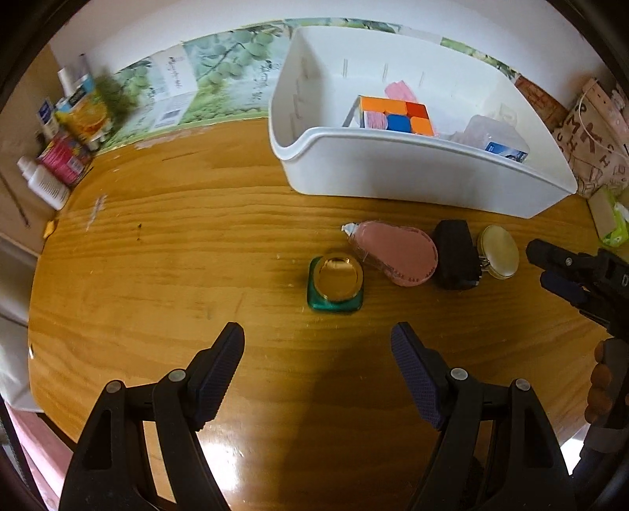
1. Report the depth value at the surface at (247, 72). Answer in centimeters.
About 26.8 cm from the camera.
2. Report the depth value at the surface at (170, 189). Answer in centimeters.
About 21.9 cm from the camera.
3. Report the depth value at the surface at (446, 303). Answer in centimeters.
About 18.0 cm from the camera.
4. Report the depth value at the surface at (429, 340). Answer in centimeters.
About 17.1 cm from the camera.
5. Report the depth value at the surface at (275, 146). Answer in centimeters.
About 15.2 cm from the camera.
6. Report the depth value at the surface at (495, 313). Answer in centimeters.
About 17.6 cm from the camera.
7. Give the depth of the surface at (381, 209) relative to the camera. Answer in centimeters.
20.8 cm.
